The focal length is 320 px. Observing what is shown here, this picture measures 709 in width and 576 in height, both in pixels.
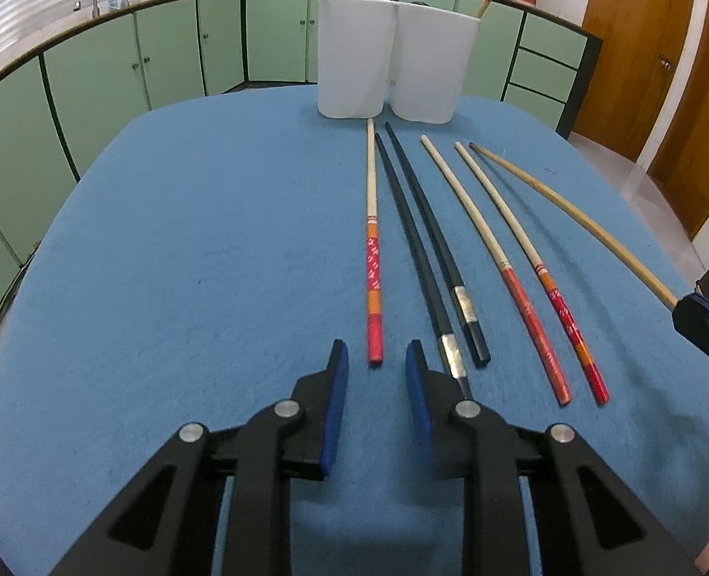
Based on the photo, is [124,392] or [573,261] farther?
[573,261]

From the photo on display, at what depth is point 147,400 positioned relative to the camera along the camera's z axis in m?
0.111

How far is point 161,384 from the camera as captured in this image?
0.117 meters

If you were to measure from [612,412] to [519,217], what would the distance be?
0.145m

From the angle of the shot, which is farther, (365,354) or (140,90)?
(140,90)

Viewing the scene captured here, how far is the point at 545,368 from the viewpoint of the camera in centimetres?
12.7

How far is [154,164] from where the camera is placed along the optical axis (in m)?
0.225

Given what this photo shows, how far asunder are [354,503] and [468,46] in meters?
0.339

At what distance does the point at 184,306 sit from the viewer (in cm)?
14.2

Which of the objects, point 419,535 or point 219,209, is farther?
point 219,209

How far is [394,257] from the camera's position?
168 millimetres

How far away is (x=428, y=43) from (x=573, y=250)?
0.704ft

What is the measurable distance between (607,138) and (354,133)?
263.8 cm

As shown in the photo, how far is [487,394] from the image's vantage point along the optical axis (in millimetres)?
121

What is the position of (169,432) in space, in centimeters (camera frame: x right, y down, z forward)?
(-7.7, 6.0, 10.4)

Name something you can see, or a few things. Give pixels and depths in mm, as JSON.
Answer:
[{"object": "bench", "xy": [196, 272], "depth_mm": 156}, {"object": "red-handled chopstick", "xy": [373, 266], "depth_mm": 158}]

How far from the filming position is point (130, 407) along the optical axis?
0.353 ft

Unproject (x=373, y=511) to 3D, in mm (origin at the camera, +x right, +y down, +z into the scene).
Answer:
(5, 80, 92)
